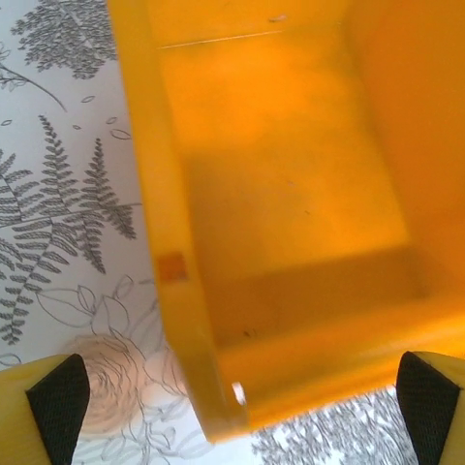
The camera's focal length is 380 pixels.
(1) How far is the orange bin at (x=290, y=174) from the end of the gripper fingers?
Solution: 105 millimeters
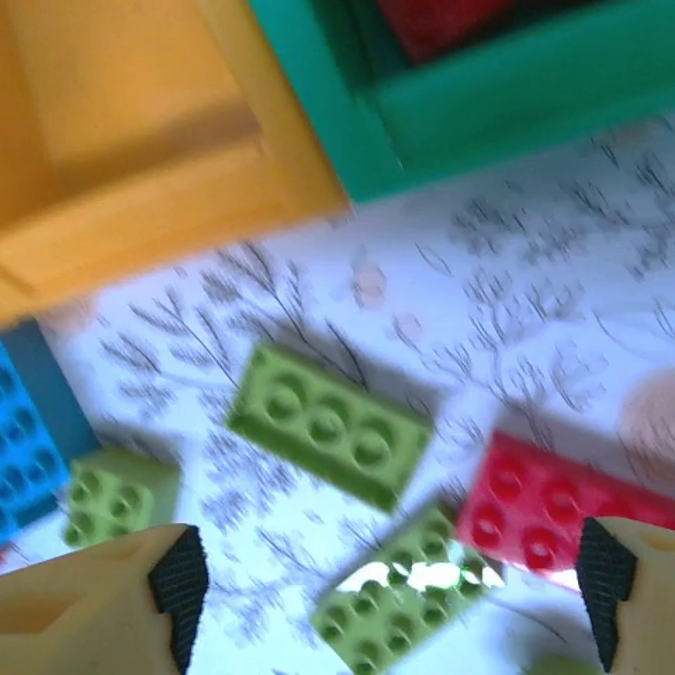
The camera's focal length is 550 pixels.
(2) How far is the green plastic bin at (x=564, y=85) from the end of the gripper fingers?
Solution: 99 millimeters
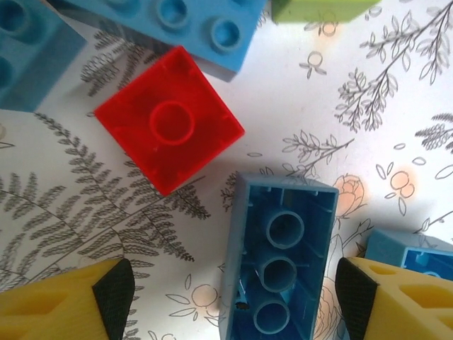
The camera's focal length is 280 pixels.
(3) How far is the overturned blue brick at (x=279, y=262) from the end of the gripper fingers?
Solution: 18 millimeters
